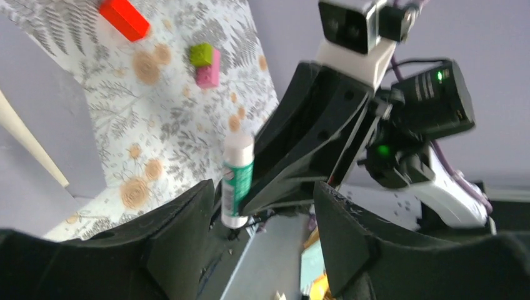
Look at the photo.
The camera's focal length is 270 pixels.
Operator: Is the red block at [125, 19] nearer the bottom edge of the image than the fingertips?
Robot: No.
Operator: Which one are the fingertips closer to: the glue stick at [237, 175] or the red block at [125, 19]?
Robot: The glue stick.
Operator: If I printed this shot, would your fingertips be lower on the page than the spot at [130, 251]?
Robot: No.
